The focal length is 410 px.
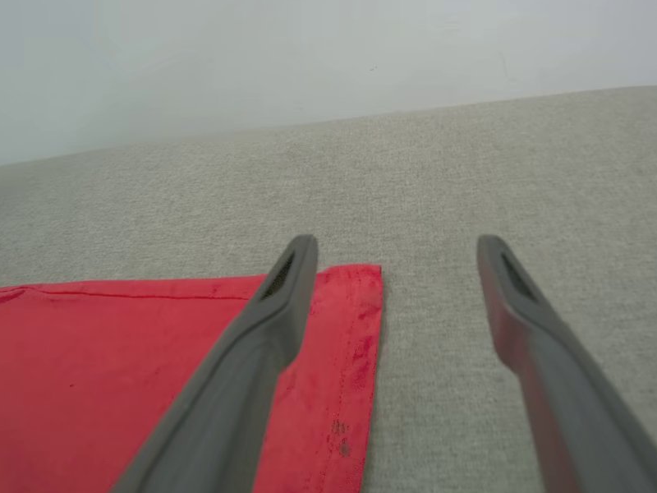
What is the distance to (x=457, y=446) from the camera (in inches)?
5.62

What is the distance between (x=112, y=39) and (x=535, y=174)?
53.0cm

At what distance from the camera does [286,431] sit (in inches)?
6.29

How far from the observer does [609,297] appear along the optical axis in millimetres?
165

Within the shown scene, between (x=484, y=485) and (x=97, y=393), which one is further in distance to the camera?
(x=97, y=393)

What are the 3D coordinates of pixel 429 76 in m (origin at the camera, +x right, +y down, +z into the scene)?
(0.130, -0.220, 0.493)

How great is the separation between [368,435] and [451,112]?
0.911ft

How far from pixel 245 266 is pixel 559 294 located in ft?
0.53

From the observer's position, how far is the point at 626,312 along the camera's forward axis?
0.16m

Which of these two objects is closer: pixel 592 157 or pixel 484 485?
pixel 484 485

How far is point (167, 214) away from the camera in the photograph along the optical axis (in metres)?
0.29

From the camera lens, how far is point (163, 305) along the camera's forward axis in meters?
0.22

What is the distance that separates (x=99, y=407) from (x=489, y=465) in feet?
0.53

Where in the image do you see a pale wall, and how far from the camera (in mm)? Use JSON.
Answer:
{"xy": [277, 31], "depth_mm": 482}

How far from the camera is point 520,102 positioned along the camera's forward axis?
32.6 centimetres

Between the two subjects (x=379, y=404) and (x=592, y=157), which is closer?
(x=379, y=404)

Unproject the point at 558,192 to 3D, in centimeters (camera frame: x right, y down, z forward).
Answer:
(13.6, -3.2, 22.0)

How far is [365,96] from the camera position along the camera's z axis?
0.52 meters
